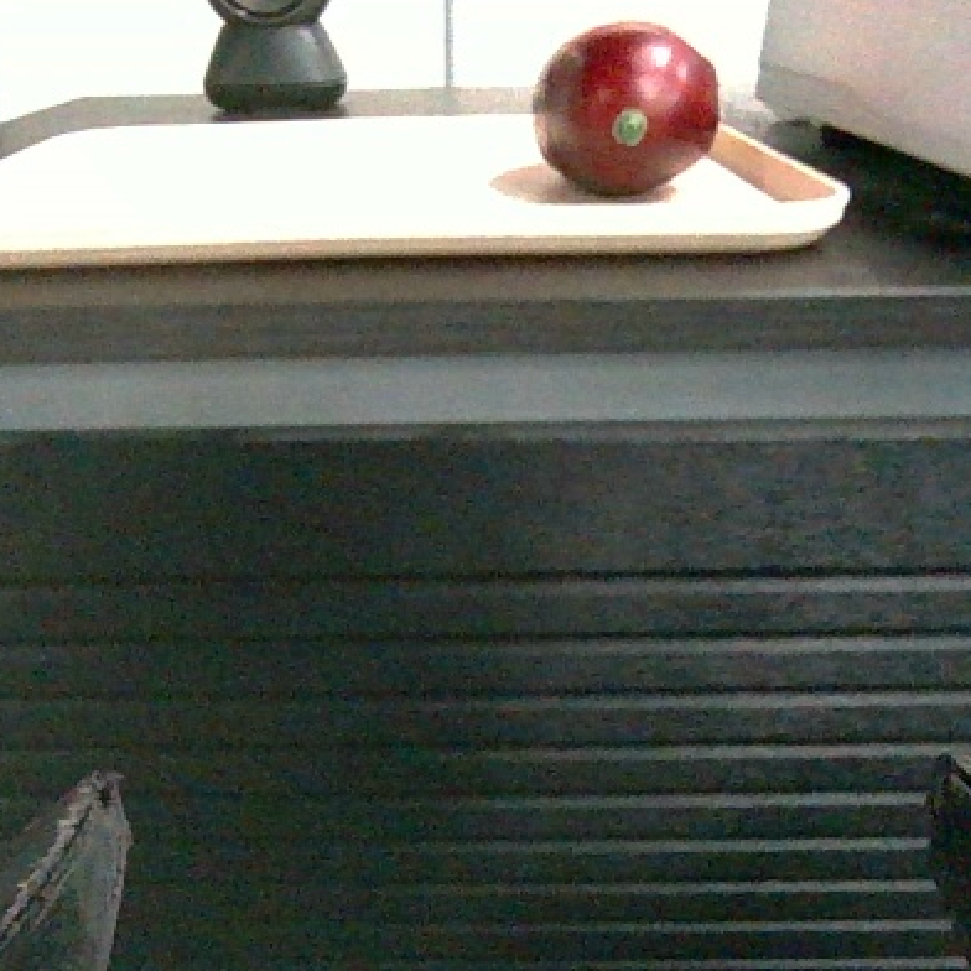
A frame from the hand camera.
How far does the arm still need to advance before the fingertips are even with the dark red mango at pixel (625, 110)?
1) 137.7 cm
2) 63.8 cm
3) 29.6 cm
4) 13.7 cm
3
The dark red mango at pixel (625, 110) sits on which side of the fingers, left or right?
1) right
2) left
1
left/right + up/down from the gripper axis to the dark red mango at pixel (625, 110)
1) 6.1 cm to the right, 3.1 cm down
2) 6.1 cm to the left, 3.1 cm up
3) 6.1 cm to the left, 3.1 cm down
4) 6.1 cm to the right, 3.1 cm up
4
